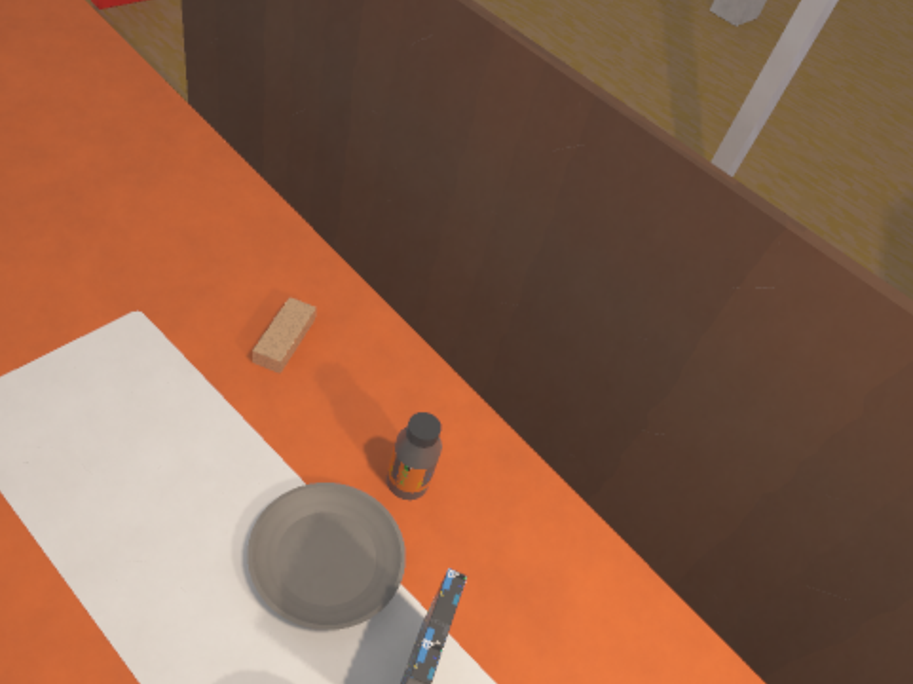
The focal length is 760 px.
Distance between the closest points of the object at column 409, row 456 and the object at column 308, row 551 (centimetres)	2.4
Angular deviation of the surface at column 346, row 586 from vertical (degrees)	90
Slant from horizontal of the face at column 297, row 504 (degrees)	27
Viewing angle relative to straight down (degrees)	43
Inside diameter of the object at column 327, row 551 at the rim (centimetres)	13.2
